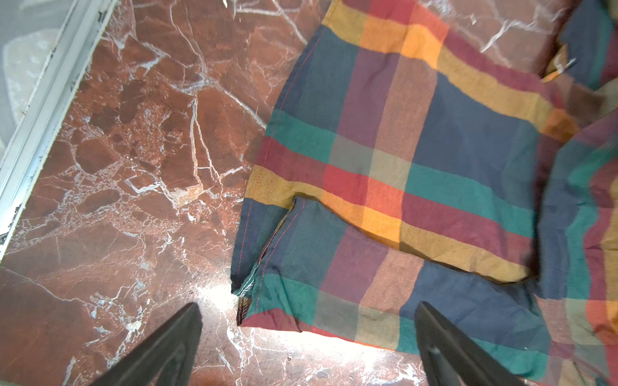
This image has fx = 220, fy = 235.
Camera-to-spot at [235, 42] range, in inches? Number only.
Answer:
9.7
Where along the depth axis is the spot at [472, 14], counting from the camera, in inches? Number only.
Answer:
11.8
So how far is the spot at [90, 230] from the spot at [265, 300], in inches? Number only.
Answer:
7.4
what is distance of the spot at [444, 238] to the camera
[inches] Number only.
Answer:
10.1
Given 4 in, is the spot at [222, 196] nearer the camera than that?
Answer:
no
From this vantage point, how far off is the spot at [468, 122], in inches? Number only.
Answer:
10.9
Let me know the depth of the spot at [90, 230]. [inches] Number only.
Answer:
8.6
